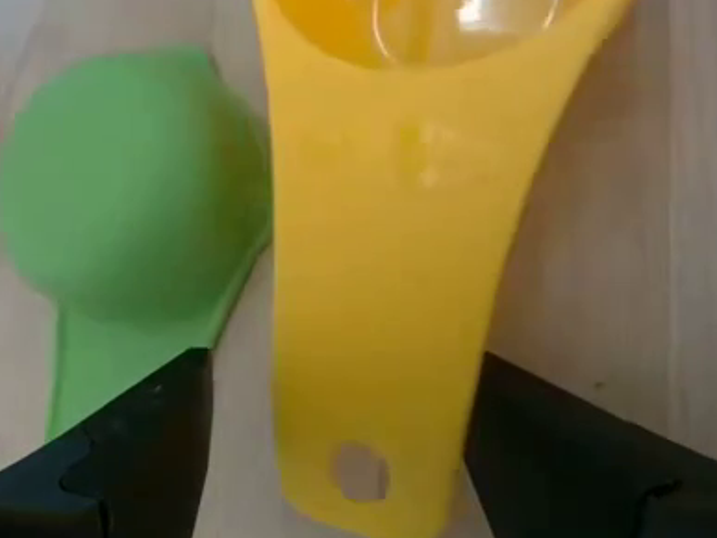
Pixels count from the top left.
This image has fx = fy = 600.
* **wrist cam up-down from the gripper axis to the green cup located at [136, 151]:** Up: 39 millimeters.
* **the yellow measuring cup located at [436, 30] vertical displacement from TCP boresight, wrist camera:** Up: 59 millimeters.
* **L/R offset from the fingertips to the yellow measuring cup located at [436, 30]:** Right: 14 millimeters.
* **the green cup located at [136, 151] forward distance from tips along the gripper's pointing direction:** 15 millimeters.
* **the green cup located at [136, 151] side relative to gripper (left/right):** Left.
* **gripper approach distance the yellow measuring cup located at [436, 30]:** 9 millimeters.
